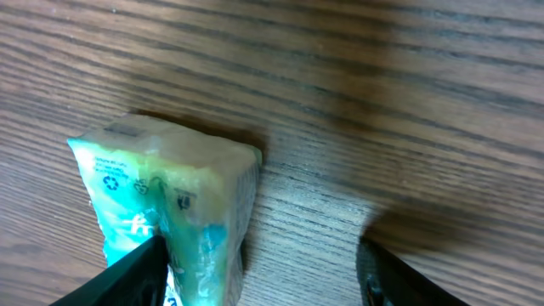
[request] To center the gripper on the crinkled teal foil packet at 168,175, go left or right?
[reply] Left.
